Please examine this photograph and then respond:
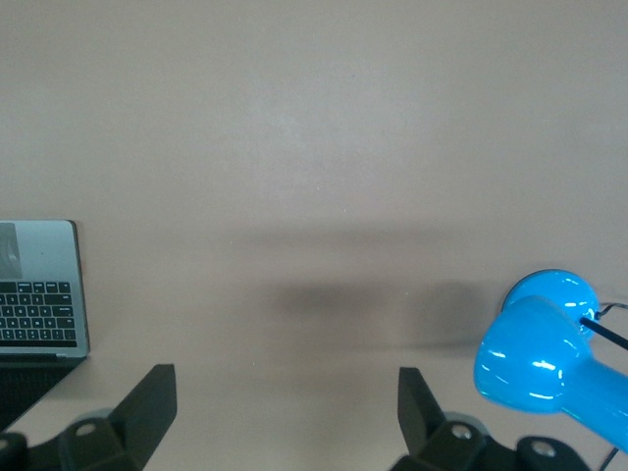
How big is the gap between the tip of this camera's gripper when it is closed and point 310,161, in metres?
0.404

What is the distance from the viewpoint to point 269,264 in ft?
1.829

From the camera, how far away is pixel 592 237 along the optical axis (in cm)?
54.7

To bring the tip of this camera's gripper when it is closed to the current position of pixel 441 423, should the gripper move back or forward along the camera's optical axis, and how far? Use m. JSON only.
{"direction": "back", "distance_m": 0.052}

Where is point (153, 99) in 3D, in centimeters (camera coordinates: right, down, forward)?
(-22.5, -19.0, 52.0)

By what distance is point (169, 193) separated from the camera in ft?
1.777

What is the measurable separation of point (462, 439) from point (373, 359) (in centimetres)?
50.3

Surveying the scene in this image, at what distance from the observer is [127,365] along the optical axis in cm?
58.7

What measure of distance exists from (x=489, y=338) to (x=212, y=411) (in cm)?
44.8

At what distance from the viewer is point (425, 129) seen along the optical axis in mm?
524

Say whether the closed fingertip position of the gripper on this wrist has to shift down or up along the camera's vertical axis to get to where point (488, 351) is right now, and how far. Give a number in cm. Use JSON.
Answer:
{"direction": "down", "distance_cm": 4.6}

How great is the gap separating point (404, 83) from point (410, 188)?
143mm

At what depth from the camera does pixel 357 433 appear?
60.3 cm

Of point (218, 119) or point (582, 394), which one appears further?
point (218, 119)

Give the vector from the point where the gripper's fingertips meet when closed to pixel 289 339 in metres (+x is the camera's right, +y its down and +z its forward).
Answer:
(-0.029, 0.095, 0.413)

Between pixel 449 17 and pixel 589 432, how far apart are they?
664 mm

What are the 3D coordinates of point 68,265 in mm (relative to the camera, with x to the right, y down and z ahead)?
(-364, 42, 552)

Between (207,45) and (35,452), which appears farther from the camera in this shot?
(207,45)

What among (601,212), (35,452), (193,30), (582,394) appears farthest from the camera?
(601,212)

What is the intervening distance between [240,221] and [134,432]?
442 millimetres

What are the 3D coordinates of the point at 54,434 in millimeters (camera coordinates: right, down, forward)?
(-423, 319, 608)

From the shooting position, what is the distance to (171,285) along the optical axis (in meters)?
0.564

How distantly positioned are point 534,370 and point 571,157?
349 millimetres

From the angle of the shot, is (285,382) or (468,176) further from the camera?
(285,382)

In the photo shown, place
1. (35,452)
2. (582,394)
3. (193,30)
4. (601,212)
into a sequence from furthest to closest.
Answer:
1. (601,212)
2. (193,30)
3. (582,394)
4. (35,452)

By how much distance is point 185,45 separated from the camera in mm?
508

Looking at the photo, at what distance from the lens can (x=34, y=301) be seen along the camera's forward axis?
0.562 m
